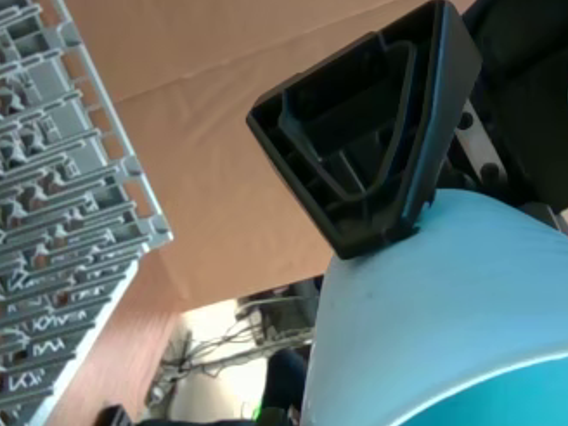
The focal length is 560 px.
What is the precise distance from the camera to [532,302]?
0.222 ft

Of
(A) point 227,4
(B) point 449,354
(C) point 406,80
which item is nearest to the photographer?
(B) point 449,354

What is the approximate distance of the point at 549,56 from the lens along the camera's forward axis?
21.1 centimetres

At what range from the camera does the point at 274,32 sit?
0.868 m

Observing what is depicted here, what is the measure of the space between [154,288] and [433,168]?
2.956ft

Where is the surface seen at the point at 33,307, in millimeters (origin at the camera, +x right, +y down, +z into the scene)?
(-263, 100, 592)

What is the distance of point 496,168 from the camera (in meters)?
0.185

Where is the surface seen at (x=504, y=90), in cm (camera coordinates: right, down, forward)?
(7.4, -4.1, 18.9)

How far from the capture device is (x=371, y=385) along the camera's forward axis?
6.7 cm

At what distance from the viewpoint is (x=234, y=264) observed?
3.362ft

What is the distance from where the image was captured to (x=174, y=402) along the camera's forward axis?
2806 millimetres

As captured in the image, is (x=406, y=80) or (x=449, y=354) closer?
(x=449, y=354)

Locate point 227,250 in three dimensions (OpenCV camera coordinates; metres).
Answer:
(-0.100, 0.068, 1.014)

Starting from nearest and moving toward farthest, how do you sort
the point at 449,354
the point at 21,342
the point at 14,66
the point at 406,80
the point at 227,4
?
the point at 449,354
the point at 406,80
the point at 21,342
the point at 14,66
the point at 227,4

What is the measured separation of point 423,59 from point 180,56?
2.624ft

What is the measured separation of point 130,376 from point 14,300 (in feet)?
0.859

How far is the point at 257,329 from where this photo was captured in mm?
3503

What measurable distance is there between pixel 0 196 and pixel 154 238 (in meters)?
0.303

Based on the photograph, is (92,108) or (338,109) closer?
(338,109)

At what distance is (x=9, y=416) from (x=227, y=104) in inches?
22.07

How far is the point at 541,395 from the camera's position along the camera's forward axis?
115 millimetres

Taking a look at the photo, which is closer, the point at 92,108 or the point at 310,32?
the point at 92,108

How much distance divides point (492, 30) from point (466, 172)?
3.04 inches
